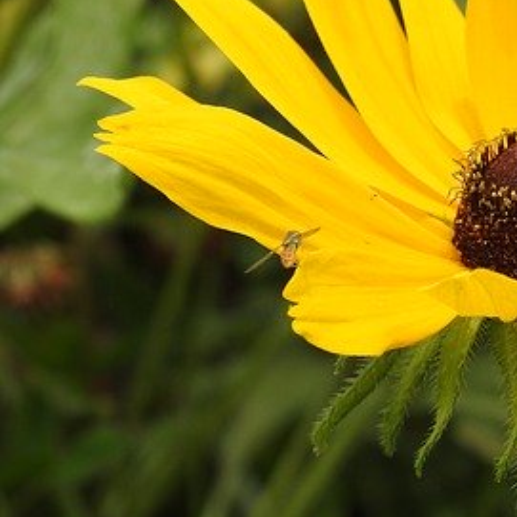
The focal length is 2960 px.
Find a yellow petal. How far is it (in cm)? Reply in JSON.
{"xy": [250, 172], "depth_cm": 26.2}
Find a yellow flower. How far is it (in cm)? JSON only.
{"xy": [512, 111], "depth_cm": 29.8}
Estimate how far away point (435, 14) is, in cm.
29.5
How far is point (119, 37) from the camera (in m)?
0.366
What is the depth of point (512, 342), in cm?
25.9
